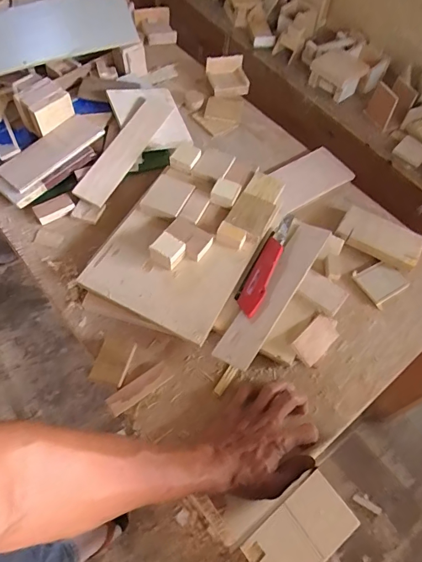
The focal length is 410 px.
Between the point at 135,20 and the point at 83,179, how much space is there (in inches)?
19.85

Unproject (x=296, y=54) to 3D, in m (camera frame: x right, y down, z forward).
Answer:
(0.176, -0.468, 0.844)

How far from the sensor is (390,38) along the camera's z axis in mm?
829

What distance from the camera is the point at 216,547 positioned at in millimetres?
1089

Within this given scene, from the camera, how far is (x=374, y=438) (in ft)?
4.130

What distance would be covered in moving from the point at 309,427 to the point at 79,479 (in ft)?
0.906

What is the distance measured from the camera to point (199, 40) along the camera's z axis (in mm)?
1106

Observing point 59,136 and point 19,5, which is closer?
point 59,136

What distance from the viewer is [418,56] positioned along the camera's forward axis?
2.673ft

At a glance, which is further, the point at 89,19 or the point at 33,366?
the point at 33,366

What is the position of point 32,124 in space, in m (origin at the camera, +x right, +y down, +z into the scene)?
(-0.290, -0.254, 0.663)

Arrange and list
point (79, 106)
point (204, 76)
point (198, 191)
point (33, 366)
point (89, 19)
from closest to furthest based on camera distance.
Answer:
point (198, 191)
point (79, 106)
point (204, 76)
point (89, 19)
point (33, 366)

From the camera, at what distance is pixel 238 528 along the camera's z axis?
1.487 feet

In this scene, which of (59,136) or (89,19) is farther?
(89,19)

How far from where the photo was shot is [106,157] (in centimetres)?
66.5

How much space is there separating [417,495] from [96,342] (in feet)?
3.673

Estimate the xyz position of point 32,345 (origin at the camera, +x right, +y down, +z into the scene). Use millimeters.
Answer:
(-571, 206, 1311)

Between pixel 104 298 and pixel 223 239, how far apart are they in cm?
18.7

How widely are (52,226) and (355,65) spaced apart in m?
0.648

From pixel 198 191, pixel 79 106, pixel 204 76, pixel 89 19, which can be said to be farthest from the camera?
pixel 89 19

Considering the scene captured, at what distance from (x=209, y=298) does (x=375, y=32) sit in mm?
689

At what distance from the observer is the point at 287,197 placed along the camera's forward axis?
67.8 centimetres

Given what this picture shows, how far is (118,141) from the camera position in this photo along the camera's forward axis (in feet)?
2.243
